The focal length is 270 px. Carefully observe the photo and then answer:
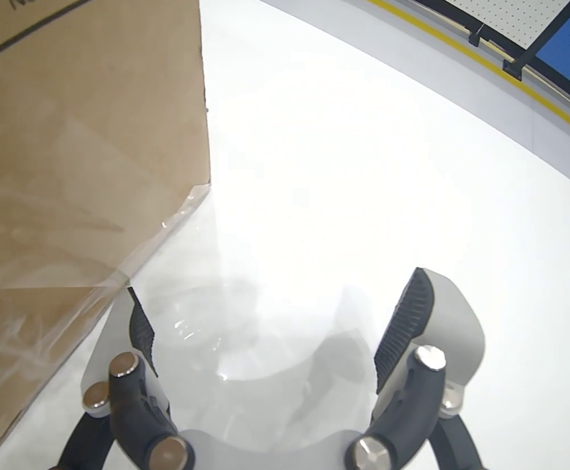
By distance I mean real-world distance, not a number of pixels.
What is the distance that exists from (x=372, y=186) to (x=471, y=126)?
13.0 cm

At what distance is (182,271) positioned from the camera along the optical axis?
143 millimetres

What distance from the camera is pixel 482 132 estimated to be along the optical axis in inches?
9.41

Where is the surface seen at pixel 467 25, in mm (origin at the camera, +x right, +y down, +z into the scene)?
(1104, -1267, 1649)

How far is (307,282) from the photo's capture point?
6.00 inches

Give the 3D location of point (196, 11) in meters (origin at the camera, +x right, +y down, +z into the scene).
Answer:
(-0.027, -0.067, 0.084)

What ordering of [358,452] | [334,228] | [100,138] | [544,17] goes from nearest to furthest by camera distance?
[358,452] → [100,138] → [334,228] → [544,17]

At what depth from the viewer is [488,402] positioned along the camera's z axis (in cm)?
14.1

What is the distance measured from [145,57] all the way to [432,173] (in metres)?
0.20

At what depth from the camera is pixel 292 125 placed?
0.20 m

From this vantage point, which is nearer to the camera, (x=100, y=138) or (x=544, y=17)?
(x=100, y=138)

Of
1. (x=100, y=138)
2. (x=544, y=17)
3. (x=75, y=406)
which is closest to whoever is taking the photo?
(x=100, y=138)

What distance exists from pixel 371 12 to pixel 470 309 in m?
2.03

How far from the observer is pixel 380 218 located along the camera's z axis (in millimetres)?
179

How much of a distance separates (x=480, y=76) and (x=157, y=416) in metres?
2.06

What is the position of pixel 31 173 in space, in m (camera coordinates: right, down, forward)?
(-0.060, -0.015, 0.064)

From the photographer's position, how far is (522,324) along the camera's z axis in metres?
0.17

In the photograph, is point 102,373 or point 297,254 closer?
point 102,373

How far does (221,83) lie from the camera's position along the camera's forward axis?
8.08 inches

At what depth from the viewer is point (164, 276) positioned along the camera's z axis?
0.14m

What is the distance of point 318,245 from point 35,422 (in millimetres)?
158

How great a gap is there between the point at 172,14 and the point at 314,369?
0.15 metres

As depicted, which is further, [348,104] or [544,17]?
[544,17]
